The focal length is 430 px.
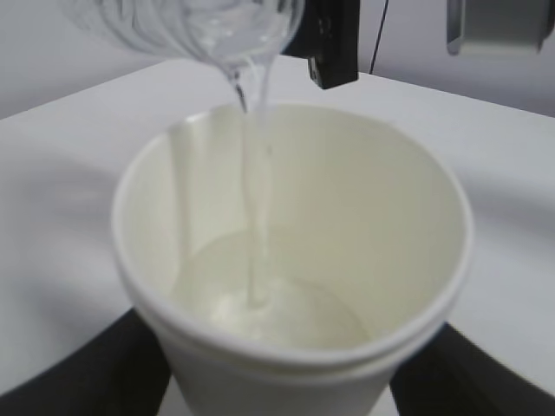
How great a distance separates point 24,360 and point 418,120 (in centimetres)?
44.1

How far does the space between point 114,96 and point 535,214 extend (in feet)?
1.386

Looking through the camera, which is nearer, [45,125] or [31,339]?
[31,339]

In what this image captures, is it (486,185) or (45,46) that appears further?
(45,46)

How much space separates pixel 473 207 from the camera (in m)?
0.341

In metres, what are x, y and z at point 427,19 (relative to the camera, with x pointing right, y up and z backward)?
(0.206, 0.239, -0.589)

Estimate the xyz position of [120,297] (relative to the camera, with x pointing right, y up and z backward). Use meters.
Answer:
(-0.084, -0.056, -0.230)

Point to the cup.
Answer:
(347, 217)

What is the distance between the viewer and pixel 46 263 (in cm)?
24.7

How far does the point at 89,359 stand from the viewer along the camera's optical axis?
0.264ft

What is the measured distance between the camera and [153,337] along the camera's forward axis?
98 millimetres

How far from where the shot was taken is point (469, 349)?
88mm

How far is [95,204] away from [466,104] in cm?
46.9

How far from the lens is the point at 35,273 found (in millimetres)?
240

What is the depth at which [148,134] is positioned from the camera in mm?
399

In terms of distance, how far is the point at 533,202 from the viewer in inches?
14.04

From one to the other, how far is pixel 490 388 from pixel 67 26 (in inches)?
19.56

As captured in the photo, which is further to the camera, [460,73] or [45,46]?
[460,73]
